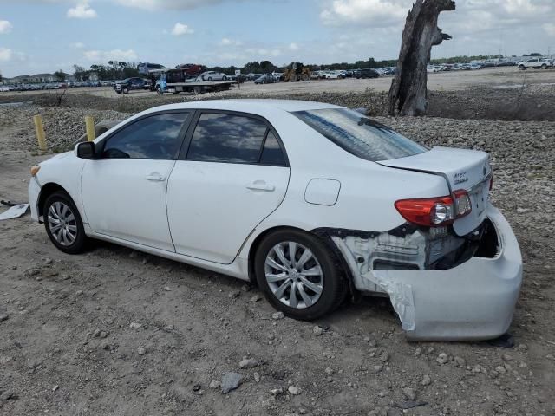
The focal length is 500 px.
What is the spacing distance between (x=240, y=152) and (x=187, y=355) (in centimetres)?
156

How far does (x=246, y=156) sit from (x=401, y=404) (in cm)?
205

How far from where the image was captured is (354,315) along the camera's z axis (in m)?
3.79

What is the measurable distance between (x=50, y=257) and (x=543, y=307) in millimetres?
4574

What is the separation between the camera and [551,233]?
5.54 meters

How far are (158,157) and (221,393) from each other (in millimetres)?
2180

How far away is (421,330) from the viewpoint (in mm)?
3248

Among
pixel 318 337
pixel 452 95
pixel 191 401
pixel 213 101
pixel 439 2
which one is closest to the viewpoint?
pixel 191 401

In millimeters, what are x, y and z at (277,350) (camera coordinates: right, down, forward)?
(3, 965, 3400)

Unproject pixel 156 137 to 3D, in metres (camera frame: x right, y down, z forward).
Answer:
(-1.07, -0.63, 4.46)

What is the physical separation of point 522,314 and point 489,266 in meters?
0.90

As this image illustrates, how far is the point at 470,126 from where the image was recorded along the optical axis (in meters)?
11.7

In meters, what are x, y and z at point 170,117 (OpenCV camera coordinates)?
(-0.94, -0.80, 4.43)

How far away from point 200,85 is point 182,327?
44.1m

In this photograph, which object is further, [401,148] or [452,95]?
[452,95]

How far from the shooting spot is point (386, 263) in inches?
128

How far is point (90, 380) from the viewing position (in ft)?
10.2

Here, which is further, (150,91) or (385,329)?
(150,91)

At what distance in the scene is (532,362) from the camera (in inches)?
124

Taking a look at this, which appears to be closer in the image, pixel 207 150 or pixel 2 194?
pixel 207 150

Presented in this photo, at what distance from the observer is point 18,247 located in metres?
5.55

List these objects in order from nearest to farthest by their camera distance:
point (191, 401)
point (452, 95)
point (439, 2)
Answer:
point (191, 401)
point (439, 2)
point (452, 95)

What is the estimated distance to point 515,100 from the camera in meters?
22.2
